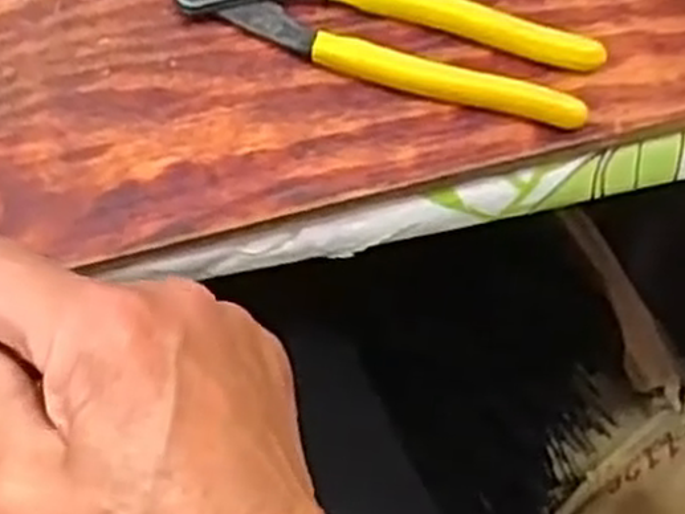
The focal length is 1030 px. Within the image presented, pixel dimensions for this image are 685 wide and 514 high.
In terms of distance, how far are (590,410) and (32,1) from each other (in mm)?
825

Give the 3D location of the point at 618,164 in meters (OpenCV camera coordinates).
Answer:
(0.112, -0.037, 0.437)

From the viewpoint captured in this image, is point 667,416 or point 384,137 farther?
point 667,416

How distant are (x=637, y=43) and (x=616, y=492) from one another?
645mm

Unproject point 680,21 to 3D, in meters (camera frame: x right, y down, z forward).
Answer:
(0.133, -0.092, 0.431)

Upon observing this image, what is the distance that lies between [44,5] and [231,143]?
0.098 m

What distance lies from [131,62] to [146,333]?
0.675 feet

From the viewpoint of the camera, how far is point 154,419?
225 millimetres

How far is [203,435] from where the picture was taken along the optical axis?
0.230 m

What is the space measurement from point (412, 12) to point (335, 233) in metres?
0.092

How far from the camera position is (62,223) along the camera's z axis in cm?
38.6

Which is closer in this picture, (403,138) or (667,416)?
(403,138)

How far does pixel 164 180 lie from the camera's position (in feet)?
1.292

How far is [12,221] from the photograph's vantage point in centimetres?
38.3

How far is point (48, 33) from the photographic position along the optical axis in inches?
16.29

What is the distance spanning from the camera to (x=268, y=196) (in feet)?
1.295

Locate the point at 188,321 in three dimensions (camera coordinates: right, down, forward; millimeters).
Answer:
(-37, 15, 244)

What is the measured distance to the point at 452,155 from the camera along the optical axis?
405 mm

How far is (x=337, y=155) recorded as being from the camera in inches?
15.73

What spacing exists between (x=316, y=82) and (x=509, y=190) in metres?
0.091
